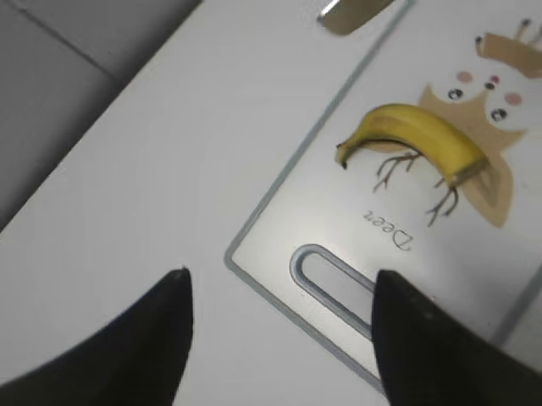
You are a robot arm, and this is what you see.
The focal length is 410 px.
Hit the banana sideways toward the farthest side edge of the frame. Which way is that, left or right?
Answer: left
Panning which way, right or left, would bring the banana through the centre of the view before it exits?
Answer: right
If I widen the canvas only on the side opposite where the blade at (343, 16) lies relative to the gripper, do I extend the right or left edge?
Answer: left
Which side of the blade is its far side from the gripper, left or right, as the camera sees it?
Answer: right
